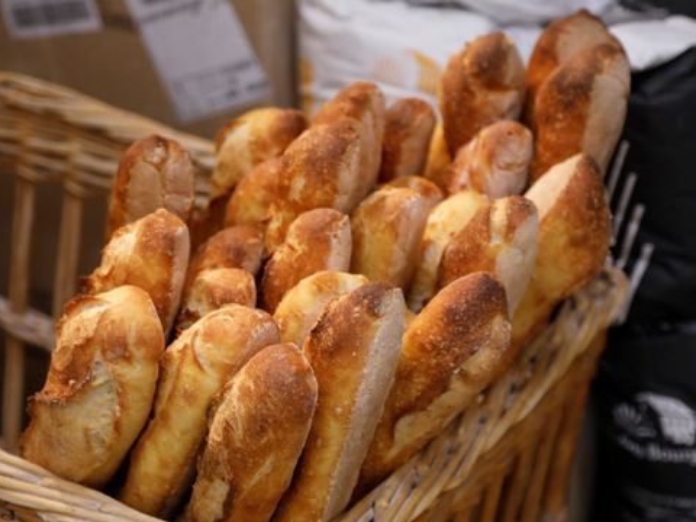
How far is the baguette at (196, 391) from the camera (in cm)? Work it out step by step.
Endpoints: (250, 306), (126, 505)
Physical size ~ 14.8 cm
Apparent size = sqrt((250 - 126)**2 + (505 - 306)**2) = 234 px
Focal length ~ 2160 px
Distance from the camera = focal length * physical size / apparent size = 2160 * 14.8 / 234 = 136.6 cm
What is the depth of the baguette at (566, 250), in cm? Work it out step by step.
Endpoints: (582, 154), (515, 347)
Physical size ~ 14.4 cm
Apparent size = sqrt((582 - 515)**2 + (347 - 154)**2) = 204 px
Distance from the camera = focal length * physical size / apparent size = 2160 * 14.4 / 204 = 152.5 cm
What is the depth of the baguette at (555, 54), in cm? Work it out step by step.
Endpoints: (608, 30), (524, 116)
Physical size ~ 9.2 cm
Apparent size = sqrt((608 - 524)**2 + (116 - 30)**2) = 120 px
Distance from the camera = focal length * physical size / apparent size = 2160 * 9.2 / 120 = 165.6 cm
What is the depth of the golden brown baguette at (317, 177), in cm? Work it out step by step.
Endpoints: (384, 102), (266, 241)
Physical size ~ 12.8 cm
Apparent size = sqrt((384 - 266)**2 + (241 - 102)**2) = 182 px
Distance from the camera = focal length * physical size / apparent size = 2160 * 12.8 / 182 = 151.9 cm
